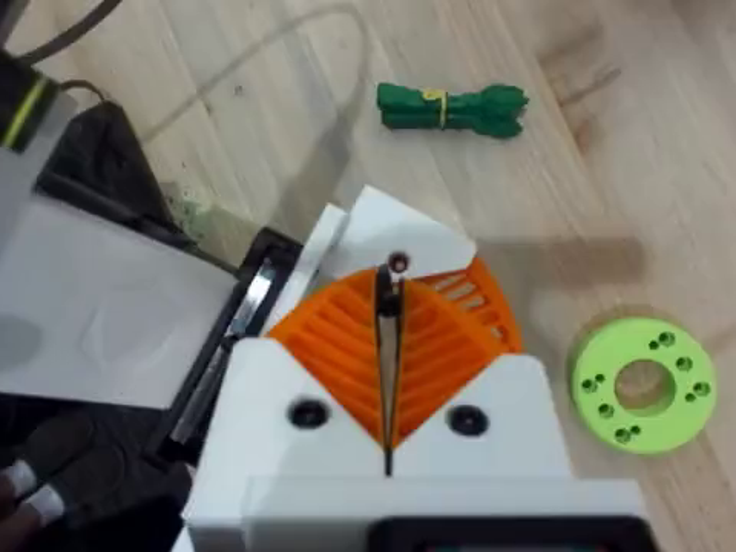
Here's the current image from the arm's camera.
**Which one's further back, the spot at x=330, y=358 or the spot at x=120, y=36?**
the spot at x=120, y=36

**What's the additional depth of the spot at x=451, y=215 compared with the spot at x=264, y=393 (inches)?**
about 10.7 in

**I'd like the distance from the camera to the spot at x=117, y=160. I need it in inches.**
about 16.2 in

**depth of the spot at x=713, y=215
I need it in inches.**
about 14.5 in

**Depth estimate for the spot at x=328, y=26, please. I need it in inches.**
about 15.7 in

